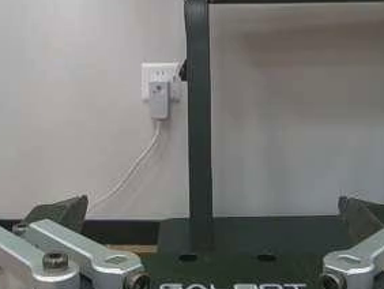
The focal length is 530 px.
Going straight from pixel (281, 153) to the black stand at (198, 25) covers 0.44 m.
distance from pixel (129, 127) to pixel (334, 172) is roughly 0.48 m
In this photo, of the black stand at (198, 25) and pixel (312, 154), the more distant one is pixel (312, 154).
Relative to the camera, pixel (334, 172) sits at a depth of 1.25 m.
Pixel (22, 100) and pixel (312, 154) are 0.68 m apart.
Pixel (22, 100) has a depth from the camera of 1.23 m.
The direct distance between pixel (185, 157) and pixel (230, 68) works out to 0.23 m.
